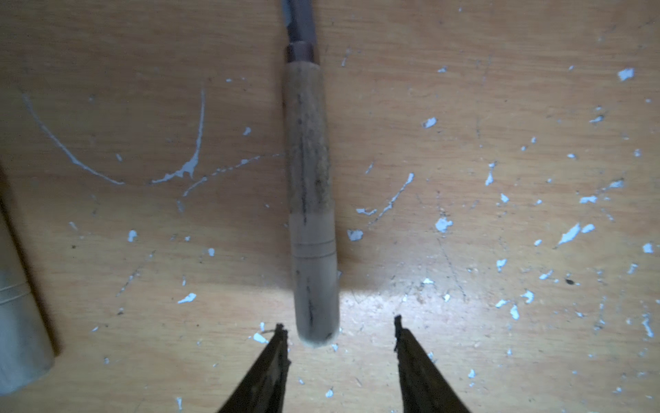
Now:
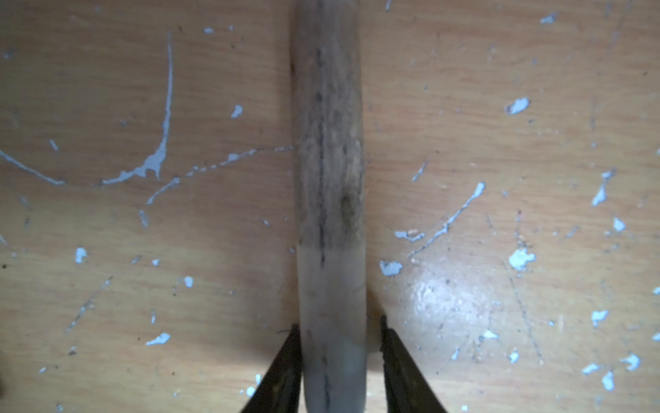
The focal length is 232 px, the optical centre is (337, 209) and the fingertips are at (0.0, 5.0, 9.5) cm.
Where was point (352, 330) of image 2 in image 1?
[327, 267]
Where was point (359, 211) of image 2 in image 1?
[327, 190]
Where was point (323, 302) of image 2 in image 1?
[306, 249]
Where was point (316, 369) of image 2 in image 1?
[302, 296]
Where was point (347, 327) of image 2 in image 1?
[323, 265]
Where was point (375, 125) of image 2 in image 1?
[338, 137]
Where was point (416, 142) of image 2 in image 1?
[366, 147]
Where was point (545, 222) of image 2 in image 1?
[456, 198]
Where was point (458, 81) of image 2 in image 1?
[390, 108]
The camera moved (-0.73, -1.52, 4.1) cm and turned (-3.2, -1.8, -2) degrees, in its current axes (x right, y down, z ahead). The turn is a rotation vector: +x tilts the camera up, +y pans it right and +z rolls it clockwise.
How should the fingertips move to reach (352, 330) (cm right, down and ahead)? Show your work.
Match in image 1: (327, 267)
Lens distortion: small
Corrected for the turn = (327, 267) rotated by (3.2, 1.8, 2) degrees = (333, 253)
Disparity in y = 253 − 330 = -77 px
Pixels from centre = 253 − 209 = 44 px
Depth = (focal length × move down − pixels from centre × move ahead) / disparity = (232 × (-1.52) − 44 × 4.1) / (-77) = (-352.64 − 180.4) / (-77) = -533.04 / (-77) = 6.9 cm
Right of the camera ≈ 0.4 cm
Down from the camera ≈ 3.4 cm
Offset = (right, down, depth) − fingertips = (0.4, 3.4, 6.9) − (0.0, 5.0, 9.5) = (0.4, -1.6, -2.6) cm
Is that point where the fingertips would close? no
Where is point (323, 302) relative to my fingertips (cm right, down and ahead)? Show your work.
Match in image 1: (306, 249)
Lens distortion: small
Corrected for the turn = (306, 249) rotated by (3.2, 1.8, 2) degrees = (312, 235)
Disparity in y = 235 − 302 = -67 px
Pixels from centre = 235 − 209 = 26 px
Depth = (focal length × move down − pixels from centre × move ahead) / disparity = (232 × (-1.52) − 26 × 4.1) / (-67) = (-352.64 − 106.6) / (-67) = -459.24 / (-67) = 6.9 cm
Right of the camera ≈ -0.4 cm
Down from the camera ≈ 2.6 cm
Offset = (right, down, depth) − fingertips = (-0.4, 2.6, 6.9) − (0.0, 5.0, 9.5) = (-0.4, -2.4, -2.6) cm
Is that point where the fingertips would close? no
